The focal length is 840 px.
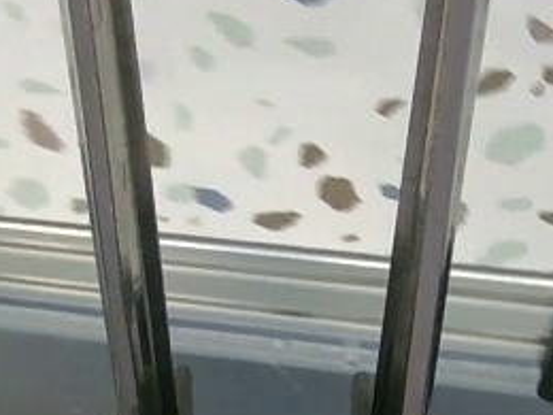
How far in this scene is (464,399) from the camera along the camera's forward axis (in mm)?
400

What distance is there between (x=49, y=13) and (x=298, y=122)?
0.085 metres

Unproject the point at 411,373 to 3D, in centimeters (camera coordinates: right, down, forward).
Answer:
(1.3, 1.5, 7.7)

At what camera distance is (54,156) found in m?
0.320

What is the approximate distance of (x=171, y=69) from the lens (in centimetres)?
27.4

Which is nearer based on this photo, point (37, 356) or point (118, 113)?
point (118, 113)

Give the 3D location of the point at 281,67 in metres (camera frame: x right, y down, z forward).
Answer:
(0.002, -0.043, 0.265)

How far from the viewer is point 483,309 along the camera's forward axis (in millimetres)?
342

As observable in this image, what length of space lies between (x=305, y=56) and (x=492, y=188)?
0.267ft

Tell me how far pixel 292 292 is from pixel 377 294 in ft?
0.122

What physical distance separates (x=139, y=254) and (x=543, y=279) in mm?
277

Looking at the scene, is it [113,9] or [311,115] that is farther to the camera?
[311,115]

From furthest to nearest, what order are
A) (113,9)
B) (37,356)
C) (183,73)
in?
(37,356)
(183,73)
(113,9)

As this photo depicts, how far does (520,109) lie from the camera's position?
0.261 meters

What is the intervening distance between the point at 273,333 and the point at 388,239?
0.293ft

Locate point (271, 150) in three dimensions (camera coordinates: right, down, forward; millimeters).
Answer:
(-2, -19, 295)

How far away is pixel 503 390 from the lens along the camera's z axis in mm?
383

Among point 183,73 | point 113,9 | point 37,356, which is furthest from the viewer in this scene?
point 37,356

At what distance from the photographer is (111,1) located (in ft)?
0.223

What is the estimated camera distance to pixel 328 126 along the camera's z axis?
28.1cm

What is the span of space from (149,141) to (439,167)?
0.244 m

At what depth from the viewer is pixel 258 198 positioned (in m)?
0.318
